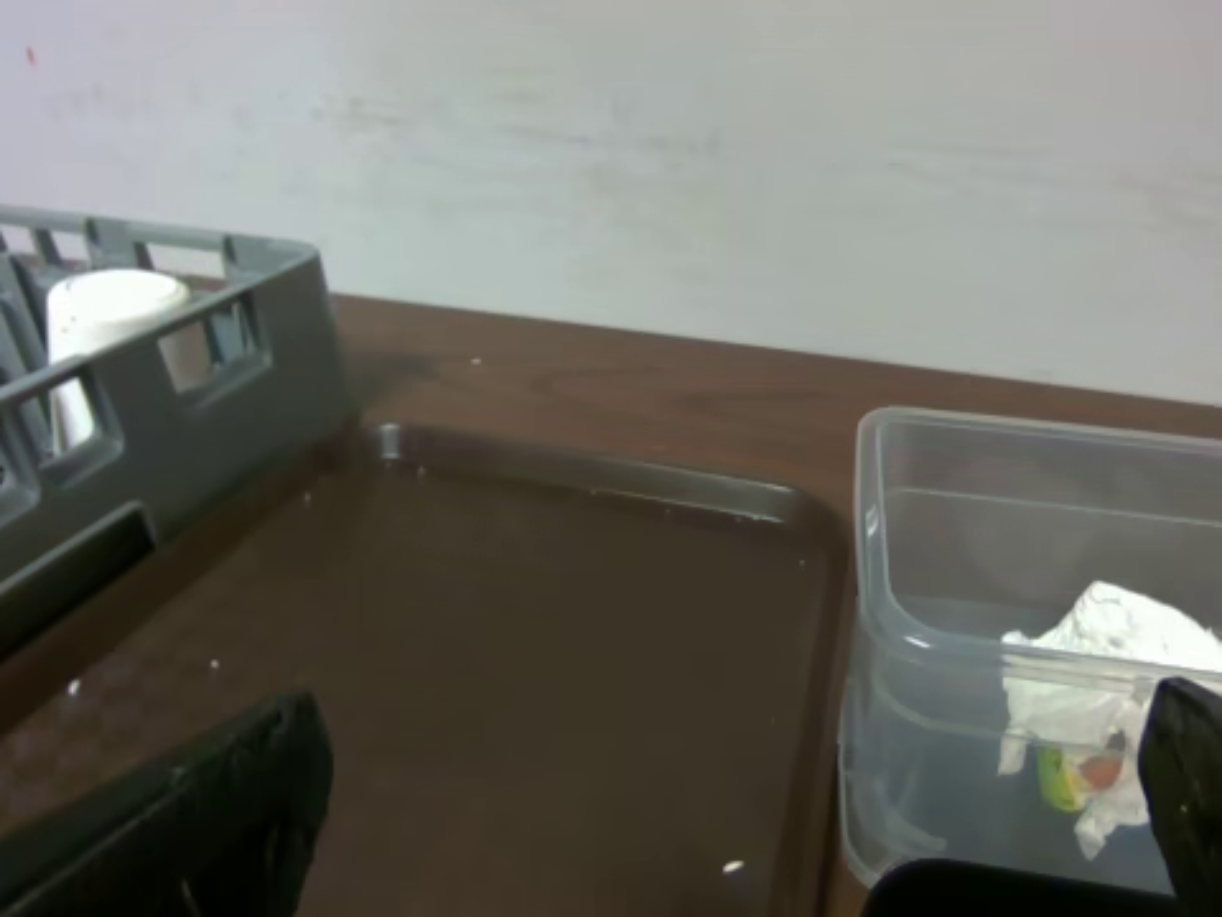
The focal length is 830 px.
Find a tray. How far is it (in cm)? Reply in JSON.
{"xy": [553, 615], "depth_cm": 35.5}
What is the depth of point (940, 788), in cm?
25.4
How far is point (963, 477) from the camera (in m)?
0.313
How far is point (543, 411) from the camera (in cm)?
51.8
